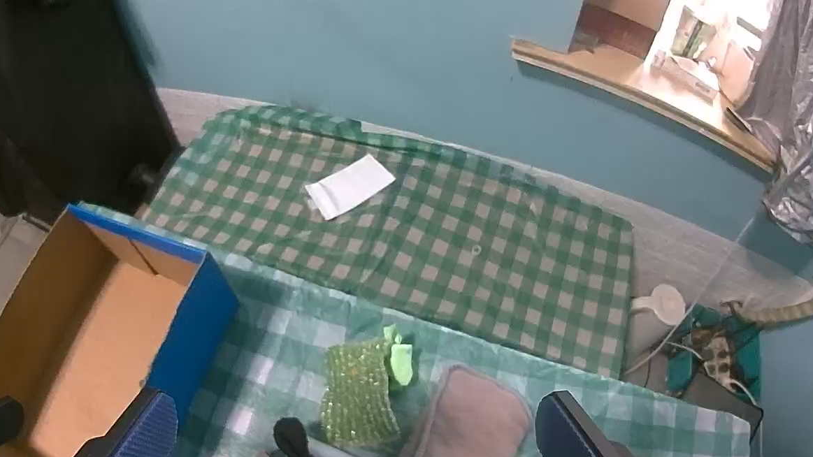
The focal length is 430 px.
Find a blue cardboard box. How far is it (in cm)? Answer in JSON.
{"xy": [115, 308], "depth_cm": 48.2}
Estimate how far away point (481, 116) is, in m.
0.872
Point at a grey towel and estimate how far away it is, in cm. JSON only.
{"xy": [469, 434], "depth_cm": 37.4}
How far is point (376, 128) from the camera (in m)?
1.014
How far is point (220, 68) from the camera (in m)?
1.010
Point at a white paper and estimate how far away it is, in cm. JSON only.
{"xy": [352, 185], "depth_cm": 98.8}
